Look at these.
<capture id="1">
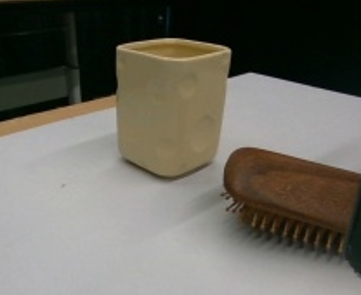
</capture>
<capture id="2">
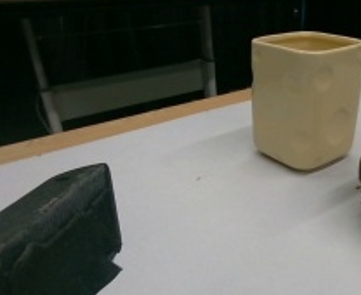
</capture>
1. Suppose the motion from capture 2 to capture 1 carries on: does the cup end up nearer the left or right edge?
left
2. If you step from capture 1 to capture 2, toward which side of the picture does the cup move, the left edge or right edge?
right edge
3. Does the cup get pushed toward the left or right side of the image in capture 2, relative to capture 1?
right
